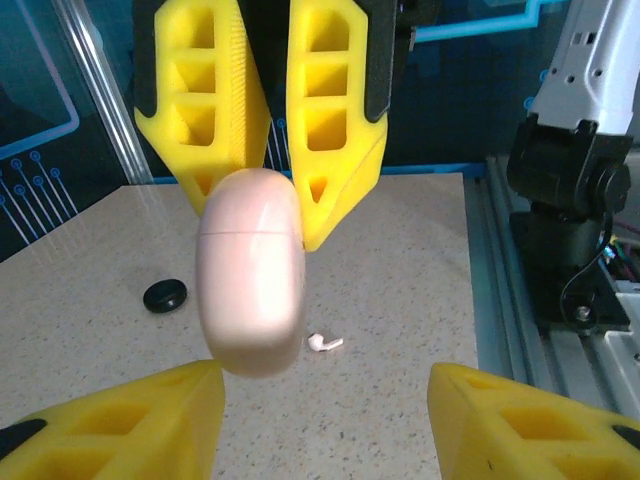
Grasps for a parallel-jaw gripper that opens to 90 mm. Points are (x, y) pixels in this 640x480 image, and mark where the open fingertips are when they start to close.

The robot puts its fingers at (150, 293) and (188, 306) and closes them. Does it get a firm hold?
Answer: Yes

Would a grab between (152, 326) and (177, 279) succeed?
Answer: Yes

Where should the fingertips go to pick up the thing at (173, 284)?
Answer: [[137, 314], [196, 287]]

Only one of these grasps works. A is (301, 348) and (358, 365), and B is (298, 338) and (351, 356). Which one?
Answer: B

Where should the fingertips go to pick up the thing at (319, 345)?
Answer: [[317, 364], [322, 329]]

